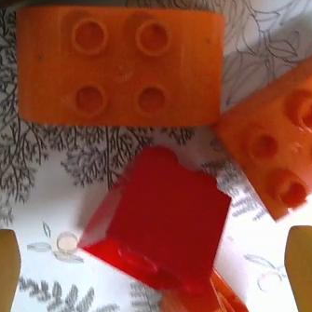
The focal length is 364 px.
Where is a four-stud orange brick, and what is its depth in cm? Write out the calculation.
Position in the image: (119, 64)
Endpoints: (18, 64), (222, 67)
Size in the image = sqrt((222 - 18)^2 + (67 - 64)^2) = 204 px
Actual size ≈ 5.8 cm
Depth = focal length * actual size / size in the image = 364 * 5.8 / 204 = 10.3 cm
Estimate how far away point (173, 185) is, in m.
0.106
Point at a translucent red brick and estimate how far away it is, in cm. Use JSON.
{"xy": [157, 227], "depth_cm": 10.1}
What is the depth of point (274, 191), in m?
0.103
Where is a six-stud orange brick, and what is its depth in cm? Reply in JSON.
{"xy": [310, 129], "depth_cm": 10.0}
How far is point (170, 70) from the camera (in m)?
0.097
